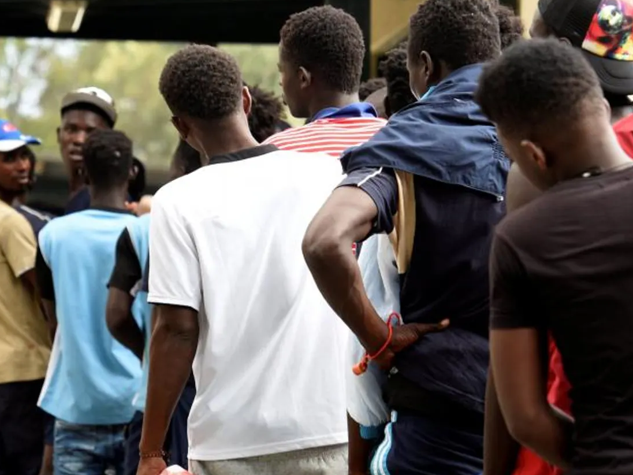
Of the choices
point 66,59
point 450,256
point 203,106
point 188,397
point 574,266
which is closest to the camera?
point 574,266

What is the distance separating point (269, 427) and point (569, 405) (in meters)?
1.62

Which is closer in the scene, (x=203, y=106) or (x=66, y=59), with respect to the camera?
(x=203, y=106)

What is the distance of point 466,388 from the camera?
390 centimetres

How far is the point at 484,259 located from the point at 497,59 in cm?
114

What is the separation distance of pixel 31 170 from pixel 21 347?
3.85 feet

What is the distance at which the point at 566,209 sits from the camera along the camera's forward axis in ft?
9.09

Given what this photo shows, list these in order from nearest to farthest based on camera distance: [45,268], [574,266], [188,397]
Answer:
[574,266]
[188,397]
[45,268]

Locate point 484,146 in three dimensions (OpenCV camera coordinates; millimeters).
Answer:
(442, -239, 4007)

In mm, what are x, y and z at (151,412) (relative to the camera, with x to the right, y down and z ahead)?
(-488, 519, 4467)

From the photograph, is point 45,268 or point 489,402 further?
point 45,268

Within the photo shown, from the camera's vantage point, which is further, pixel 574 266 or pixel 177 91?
pixel 177 91

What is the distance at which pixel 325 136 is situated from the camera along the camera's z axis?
16.0 feet

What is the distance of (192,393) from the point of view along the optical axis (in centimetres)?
578

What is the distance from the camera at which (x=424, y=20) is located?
164 inches

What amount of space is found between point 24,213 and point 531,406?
5.47 m

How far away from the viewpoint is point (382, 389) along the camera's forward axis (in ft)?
13.4

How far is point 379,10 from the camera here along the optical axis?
1330 cm

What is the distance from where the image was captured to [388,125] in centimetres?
403

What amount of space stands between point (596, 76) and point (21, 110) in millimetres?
39803

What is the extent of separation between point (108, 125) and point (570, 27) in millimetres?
5226

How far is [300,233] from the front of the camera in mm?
4563

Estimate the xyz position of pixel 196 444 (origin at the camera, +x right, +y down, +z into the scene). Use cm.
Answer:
(-36, 62, 458)
